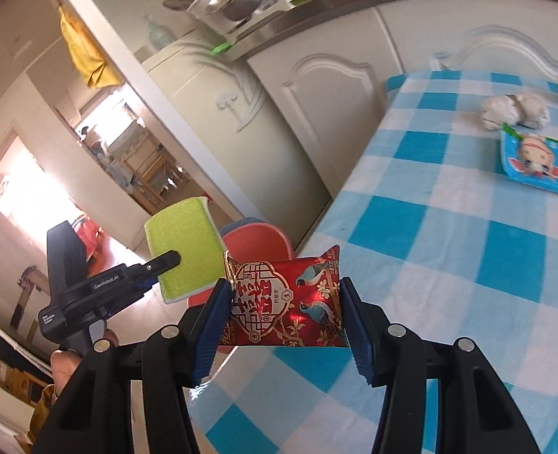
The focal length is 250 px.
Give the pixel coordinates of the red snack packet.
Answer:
[285, 297]

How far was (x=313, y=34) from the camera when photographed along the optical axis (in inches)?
15.54

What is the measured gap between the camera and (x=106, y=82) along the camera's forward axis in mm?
484

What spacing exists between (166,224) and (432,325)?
29.4 cm

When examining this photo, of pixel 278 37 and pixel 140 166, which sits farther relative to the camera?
pixel 140 166

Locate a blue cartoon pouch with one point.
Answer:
(548,166)

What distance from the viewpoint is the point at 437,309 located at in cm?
13.0

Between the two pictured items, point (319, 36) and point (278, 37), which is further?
point (278, 37)

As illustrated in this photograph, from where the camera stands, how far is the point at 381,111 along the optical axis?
1.538 feet

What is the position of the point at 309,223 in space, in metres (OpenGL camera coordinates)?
(0.123, 0.015, -0.998)

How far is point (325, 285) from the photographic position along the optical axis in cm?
11.2

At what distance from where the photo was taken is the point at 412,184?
20.1 centimetres

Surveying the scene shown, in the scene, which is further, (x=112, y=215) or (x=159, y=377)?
(x=112, y=215)

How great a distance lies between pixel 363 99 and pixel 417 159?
336mm

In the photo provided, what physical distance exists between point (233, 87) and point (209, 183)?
30.8cm

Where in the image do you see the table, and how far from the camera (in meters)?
[463, 245], 0.142 meters

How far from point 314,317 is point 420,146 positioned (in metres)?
0.22

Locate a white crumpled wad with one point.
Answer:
(516, 111)

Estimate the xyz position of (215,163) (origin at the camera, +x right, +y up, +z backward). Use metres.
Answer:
(-0.177, 0.174, -0.647)

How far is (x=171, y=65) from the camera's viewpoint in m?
0.52

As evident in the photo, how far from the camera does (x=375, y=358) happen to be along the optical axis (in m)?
0.07
